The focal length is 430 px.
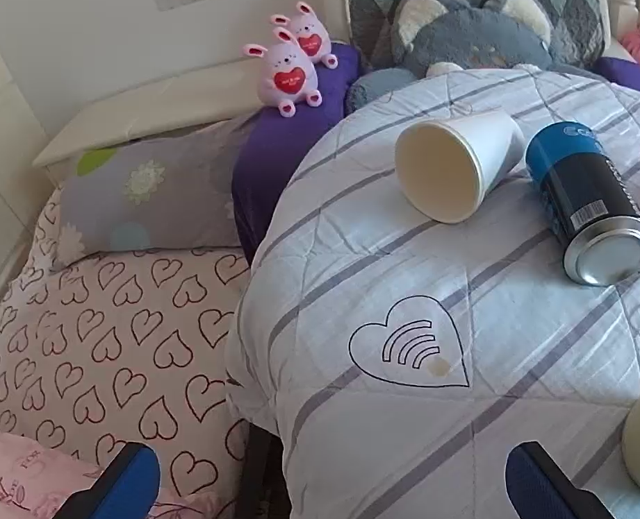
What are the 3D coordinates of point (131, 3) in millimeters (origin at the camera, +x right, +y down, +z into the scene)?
(-655, -935, 1214)

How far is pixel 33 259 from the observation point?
3.819 ft

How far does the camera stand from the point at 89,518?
67 millimetres

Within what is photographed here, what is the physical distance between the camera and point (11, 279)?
152.0 cm

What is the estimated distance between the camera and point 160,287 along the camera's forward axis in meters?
0.947

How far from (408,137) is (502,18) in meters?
0.795

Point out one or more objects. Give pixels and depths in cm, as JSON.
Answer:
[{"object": "quilt", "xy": [409, 423], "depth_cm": 20.9}]

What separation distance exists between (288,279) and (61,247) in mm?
1077

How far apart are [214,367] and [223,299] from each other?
0.521ft

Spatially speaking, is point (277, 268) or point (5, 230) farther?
point (5, 230)

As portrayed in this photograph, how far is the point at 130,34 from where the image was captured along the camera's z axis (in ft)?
4.305

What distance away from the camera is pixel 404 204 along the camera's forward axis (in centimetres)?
32.5

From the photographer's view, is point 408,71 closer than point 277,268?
No

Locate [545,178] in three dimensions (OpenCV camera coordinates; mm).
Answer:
(156, -62, 268)

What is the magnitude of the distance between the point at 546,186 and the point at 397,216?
0.369 feet

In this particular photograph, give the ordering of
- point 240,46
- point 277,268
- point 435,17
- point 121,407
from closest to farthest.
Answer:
point 277,268 → point 121,407 → point 435,17 → point 240,46

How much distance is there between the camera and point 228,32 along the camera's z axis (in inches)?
50.58

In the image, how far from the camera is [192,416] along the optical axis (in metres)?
0.711
